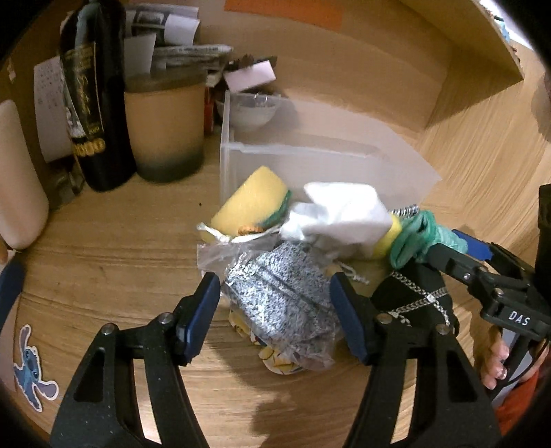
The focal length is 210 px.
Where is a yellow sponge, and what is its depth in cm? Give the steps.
Pixel: (251, 200)
Edges: (230, 236), (282, 181)
Size in pixels = sqrt((282 - 230)**2 + (236 - 181)**2) = 76 px
Actual size ~ 5.0 cm
Distance from the camera = focal length * actual size / size in pixels = 210 * 5.0 / 76 = 13.8 cm
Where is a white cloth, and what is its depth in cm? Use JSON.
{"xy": [341, 214], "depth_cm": 12.8}
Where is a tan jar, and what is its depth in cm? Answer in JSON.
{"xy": [165, 128], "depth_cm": 16.0}
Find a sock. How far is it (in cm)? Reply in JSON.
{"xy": [416, 238], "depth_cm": 14.9}
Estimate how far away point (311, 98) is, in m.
0.355
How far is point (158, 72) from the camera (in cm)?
15.8
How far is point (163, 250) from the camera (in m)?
0.156
